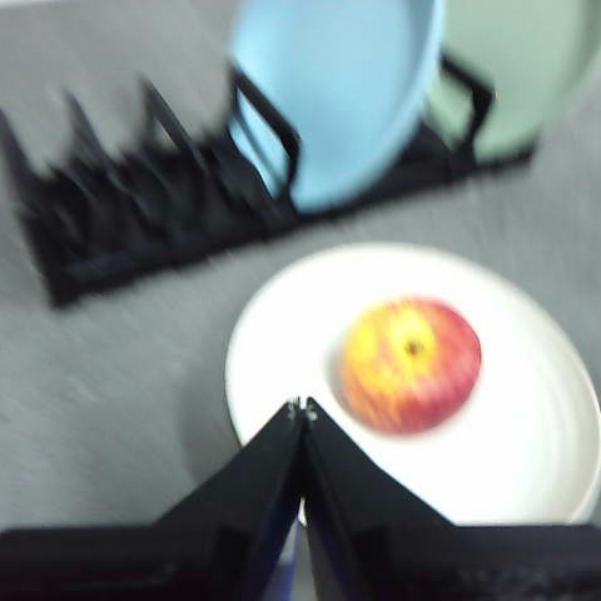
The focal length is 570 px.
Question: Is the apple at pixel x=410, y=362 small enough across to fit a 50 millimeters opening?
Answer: no

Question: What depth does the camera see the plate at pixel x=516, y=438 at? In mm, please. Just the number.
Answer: 312

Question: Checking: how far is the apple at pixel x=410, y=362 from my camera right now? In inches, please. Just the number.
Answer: 10.9

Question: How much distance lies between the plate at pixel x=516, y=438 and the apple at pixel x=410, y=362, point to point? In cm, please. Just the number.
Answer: 8.6

